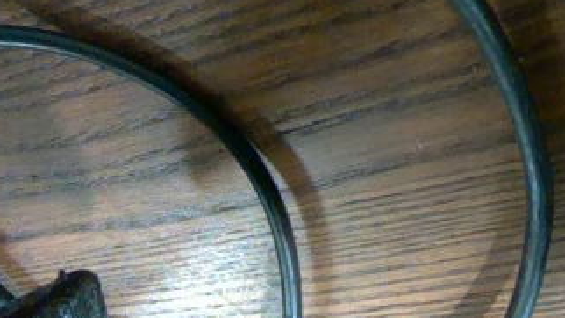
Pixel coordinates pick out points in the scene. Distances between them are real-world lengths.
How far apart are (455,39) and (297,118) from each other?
0.029 m

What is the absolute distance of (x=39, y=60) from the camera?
0.350 ft

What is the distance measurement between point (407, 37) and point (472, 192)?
0.028 meters

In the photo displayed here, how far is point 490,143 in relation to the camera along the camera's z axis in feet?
0.278

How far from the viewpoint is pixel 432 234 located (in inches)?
3.86

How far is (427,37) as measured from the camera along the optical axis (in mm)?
79

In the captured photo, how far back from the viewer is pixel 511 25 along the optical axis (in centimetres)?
7.4

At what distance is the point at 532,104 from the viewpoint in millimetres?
77

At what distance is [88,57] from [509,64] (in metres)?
0.068

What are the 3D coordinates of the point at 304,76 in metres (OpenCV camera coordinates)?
(0.004, -0.013, 0.090)

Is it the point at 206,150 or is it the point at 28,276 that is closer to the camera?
the point at 206,150

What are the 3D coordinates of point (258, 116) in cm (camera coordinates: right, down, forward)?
(-0.4, -0.7, 9.7)

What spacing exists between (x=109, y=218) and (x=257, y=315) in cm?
3.5

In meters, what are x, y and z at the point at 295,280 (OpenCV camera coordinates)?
(0.003, 0.023, 0.111)

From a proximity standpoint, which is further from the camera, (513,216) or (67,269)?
(67,269)

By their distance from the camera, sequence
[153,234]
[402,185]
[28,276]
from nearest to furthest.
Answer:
[402,185], [153,234], [28,276]

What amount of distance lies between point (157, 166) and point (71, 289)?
26 millimetres

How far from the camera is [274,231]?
10.6 centimetres

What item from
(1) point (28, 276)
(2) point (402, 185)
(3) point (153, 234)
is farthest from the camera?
(1) point (28, 276)

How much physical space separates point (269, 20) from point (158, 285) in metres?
0.067

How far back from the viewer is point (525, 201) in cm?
8.8

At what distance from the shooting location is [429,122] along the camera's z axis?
0.087 meters
